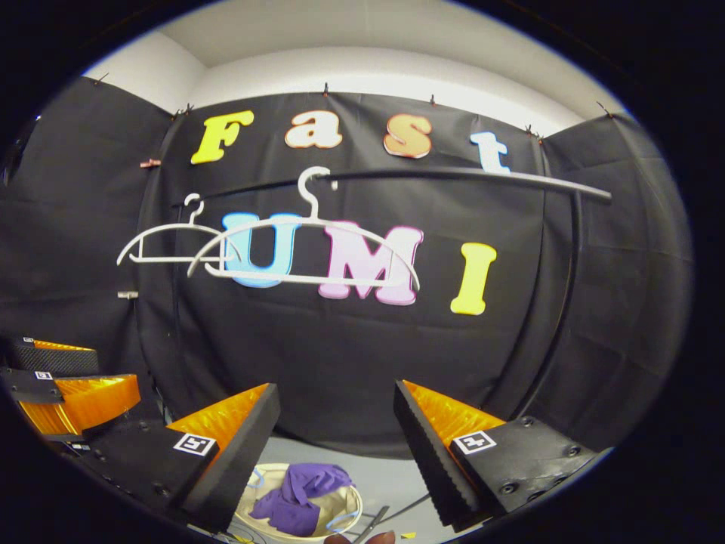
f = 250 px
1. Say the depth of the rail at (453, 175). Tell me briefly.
Depth: 25.8 centimetres.
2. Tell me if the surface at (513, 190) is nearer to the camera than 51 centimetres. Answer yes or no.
no
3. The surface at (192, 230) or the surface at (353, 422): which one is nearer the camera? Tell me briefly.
Should be the surface at (192, 230).
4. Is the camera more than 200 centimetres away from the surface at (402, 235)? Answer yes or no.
no
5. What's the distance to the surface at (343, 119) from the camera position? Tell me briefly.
Somewhere near 82.1 centimetres.
